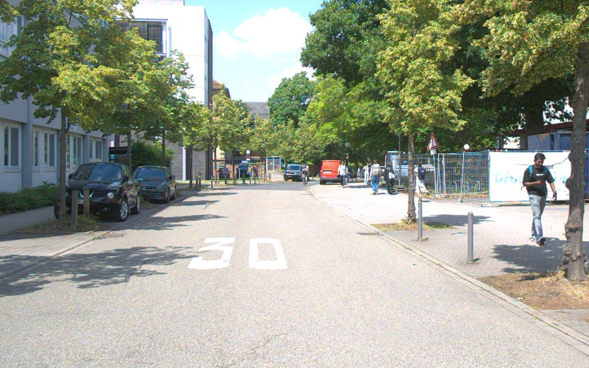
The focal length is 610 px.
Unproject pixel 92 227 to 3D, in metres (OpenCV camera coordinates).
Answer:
(-4.92, 1.01, 15.35)

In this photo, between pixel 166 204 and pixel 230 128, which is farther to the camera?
pixel 230 128

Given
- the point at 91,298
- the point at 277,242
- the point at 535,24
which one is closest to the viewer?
the point at 535,24

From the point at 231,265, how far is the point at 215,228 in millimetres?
5963

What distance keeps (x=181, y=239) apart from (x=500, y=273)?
6792mm

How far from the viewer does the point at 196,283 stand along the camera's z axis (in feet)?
26.2

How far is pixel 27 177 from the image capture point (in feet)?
85.2

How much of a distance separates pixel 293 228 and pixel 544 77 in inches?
329

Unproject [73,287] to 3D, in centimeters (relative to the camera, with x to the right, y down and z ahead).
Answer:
(-281, 125, 801)

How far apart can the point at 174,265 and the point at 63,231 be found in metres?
6.26

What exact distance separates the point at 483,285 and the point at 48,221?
514 inches

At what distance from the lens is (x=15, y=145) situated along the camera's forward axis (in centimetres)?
2611

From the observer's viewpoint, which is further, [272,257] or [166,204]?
[166,204]

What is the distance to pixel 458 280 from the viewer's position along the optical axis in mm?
8518

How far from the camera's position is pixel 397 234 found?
14.1 meters

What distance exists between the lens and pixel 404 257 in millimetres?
10654

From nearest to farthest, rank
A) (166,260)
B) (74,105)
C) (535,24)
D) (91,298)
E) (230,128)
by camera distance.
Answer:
(535,24)
(91,298)
(166,260)
(74,105)
(230,128)

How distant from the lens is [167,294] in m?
7.39

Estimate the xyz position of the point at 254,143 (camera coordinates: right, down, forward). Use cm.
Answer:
(-409, -398, 6365)

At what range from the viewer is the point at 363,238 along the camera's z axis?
1349 cm

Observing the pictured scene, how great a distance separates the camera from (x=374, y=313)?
260 inches

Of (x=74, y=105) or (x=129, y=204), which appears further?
(x=129, y=204)

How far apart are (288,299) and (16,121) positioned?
21.1 metres
